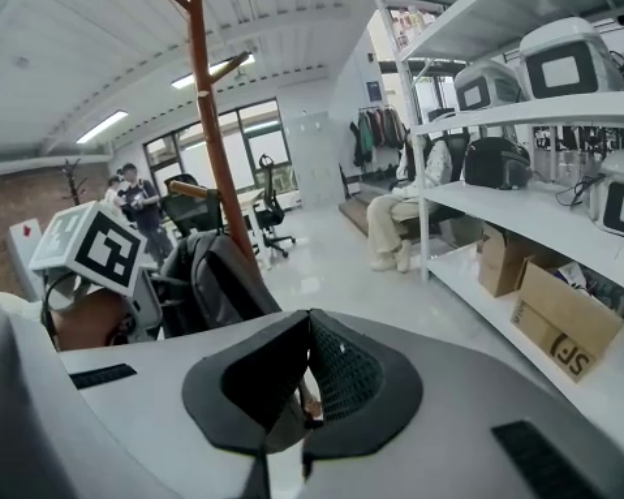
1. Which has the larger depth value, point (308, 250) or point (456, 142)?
point (308, 250)
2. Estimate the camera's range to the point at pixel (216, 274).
around 0.9 ft
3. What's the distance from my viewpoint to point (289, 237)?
around 7.9 ft
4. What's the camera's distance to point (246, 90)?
around 9.6 ft
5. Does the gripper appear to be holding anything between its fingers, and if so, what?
No, the gripper does not appear to be holding anything.
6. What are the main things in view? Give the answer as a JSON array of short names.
["gripper", "backpack", "wooden coat stand", "white shelving unit", "cardboard boxes", "devices with square black-and-white markers", "office chairs", "rack of hanging clothes", "people", "windows", "ceiling lights"]
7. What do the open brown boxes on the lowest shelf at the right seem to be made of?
They seem to be made of cardboard.
